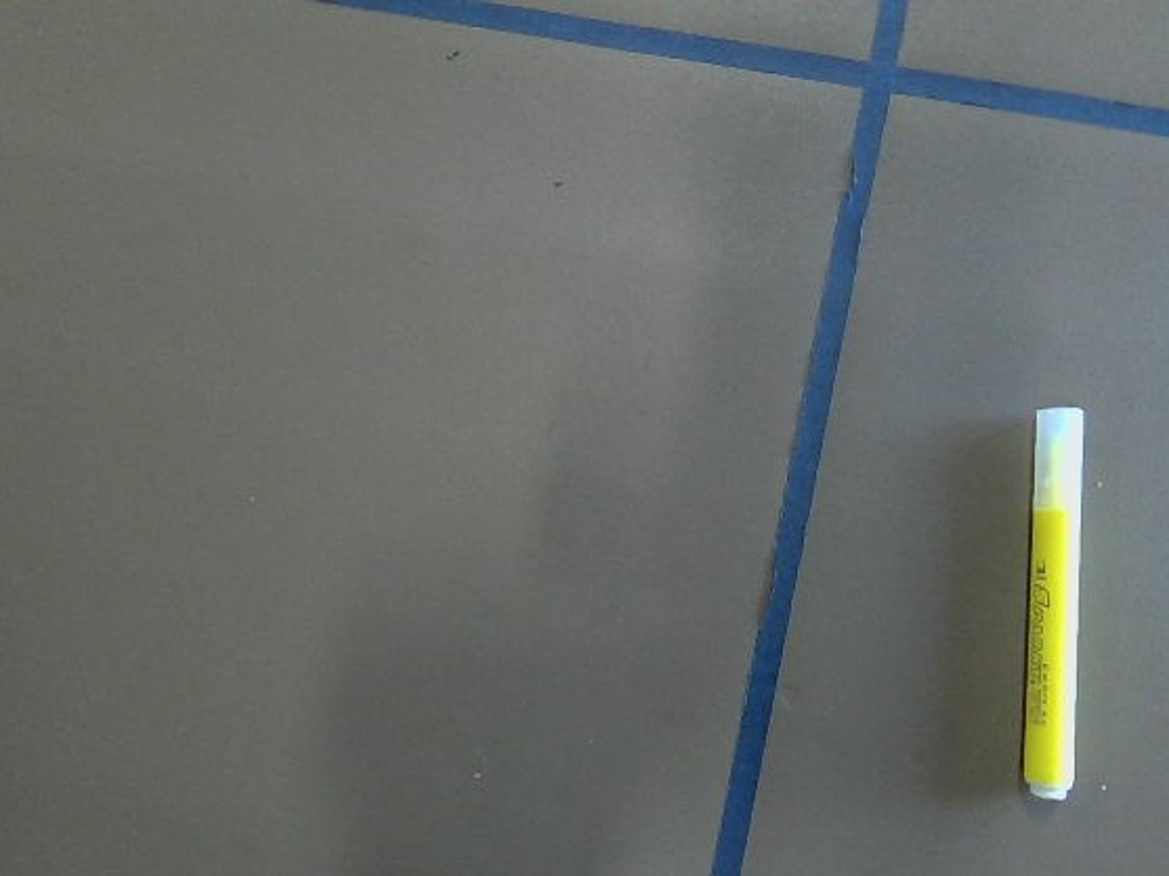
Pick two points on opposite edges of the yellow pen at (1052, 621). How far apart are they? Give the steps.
Actual size ~ 13.4 cm
Edges: (1047, 799), (1059, 408)
Apparent size = sqrt((1059 - 1047)**2 + (799 - 408)**2) = 391 px
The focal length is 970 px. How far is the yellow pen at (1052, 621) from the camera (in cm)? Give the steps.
Distance = focal length * actual size / apparent size = 970 * 13.4 / 391 = 33.2 cm
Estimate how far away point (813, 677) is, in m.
0.35
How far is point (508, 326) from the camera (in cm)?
36.4
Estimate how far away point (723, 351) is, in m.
0.36
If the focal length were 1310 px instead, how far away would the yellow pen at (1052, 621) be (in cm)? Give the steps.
Distance = focal length * actual size / apparent size = 1310 * 13.4 / 391 = 44.9 cm
